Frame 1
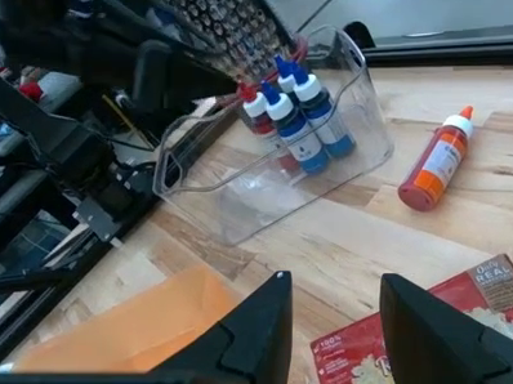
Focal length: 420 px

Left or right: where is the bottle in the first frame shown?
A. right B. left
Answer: A. right
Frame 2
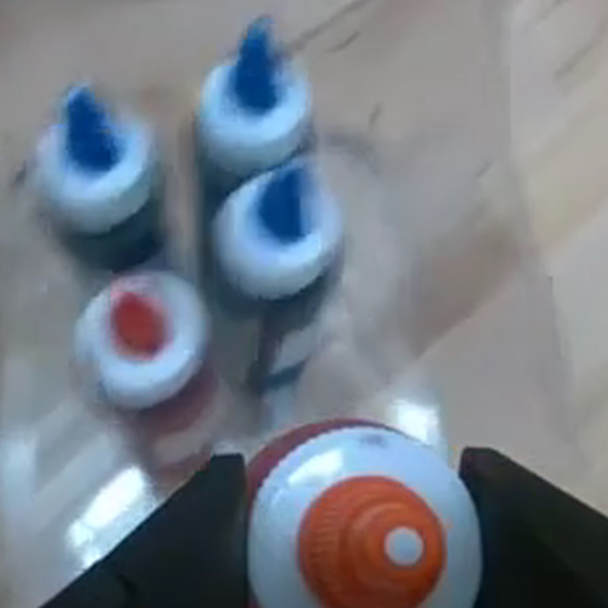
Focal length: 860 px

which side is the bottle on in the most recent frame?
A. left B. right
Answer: A. left
